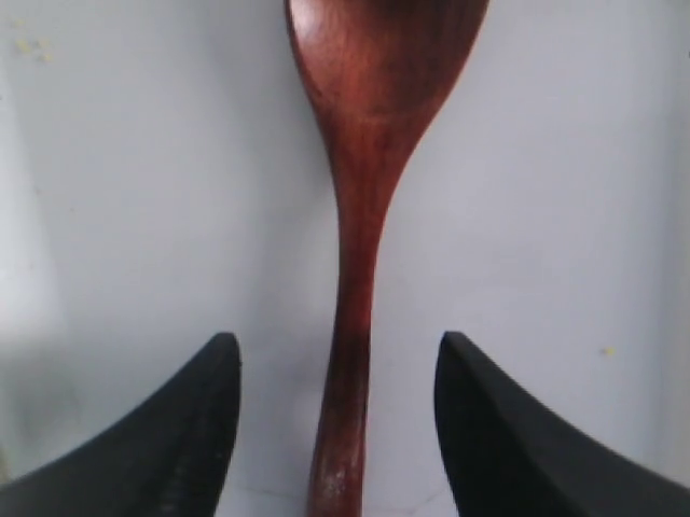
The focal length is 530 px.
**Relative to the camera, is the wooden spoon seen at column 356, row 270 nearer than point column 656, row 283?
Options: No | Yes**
Yes

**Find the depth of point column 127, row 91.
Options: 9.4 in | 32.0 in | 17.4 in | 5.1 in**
5.1 in

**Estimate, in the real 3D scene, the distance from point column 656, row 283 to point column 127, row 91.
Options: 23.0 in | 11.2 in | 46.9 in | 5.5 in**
5.5 in

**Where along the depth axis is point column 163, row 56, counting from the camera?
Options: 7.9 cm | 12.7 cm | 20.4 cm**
12.7 cm

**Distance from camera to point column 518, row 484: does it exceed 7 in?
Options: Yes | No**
No

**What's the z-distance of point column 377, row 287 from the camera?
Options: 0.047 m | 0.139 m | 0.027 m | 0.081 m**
0.139 m

